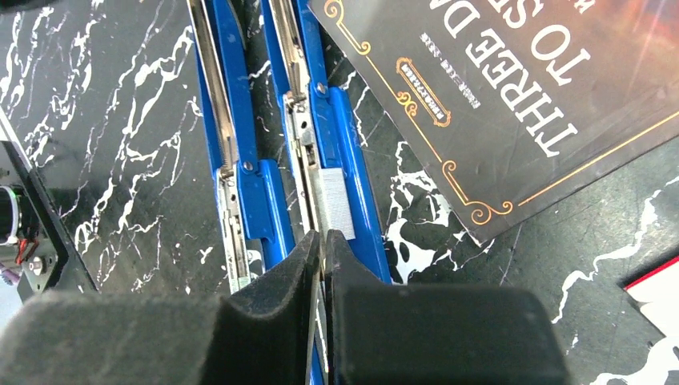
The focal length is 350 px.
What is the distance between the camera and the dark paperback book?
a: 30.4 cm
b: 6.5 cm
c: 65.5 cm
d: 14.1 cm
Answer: d
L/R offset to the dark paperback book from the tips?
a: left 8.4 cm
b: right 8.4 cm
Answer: b
